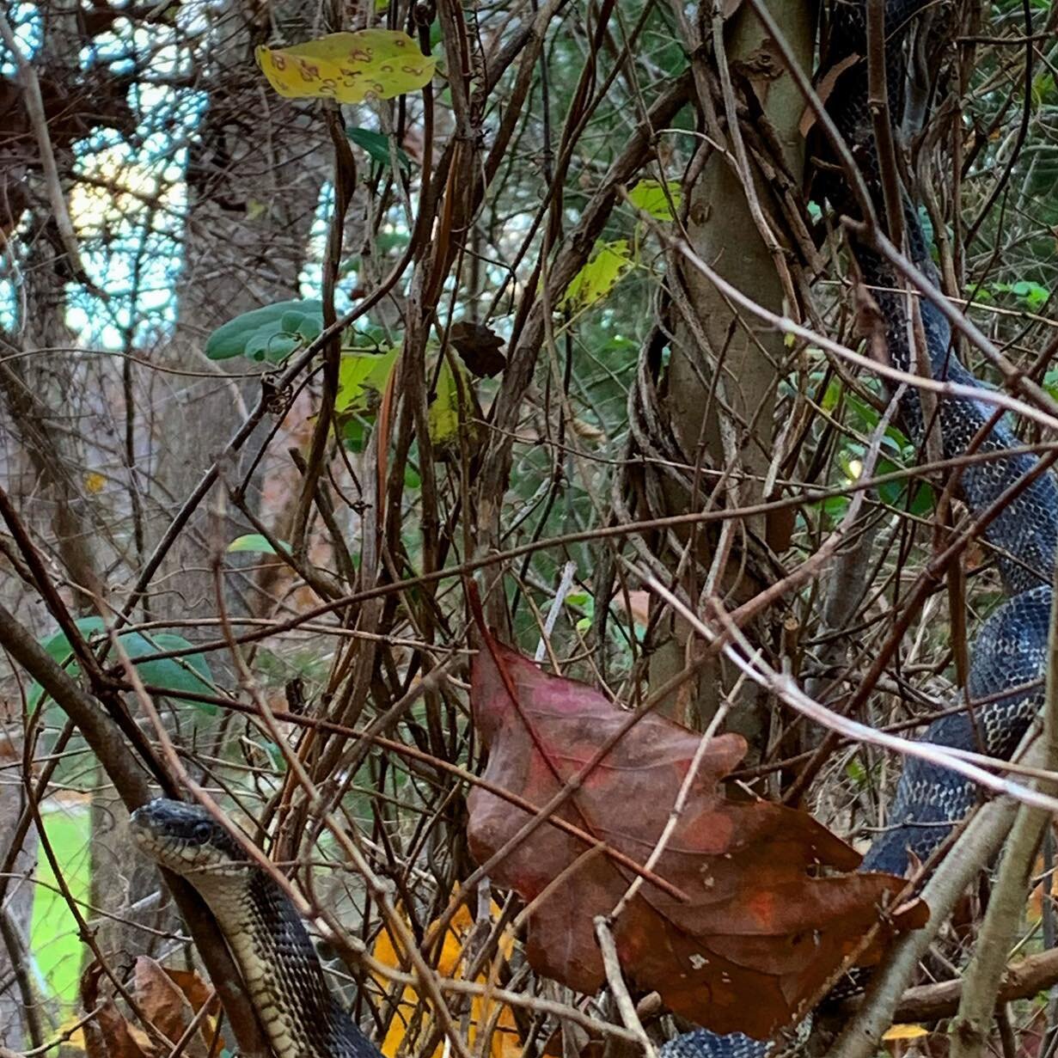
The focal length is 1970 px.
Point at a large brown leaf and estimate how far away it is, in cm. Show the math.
Location: (711, 857)
Edges: (473, 716), (829, 975)
Size in the image = sqrt((829 - 473)^2 + (975 - 716)^2) = 440 px
True size ≈ 19.0 cm
Depth = focal length * true size / size in the image = 1970 * 19.0 / 440 = 85.1 cm
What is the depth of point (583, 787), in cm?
85.8
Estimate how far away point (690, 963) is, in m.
0.848
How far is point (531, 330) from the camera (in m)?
1.156
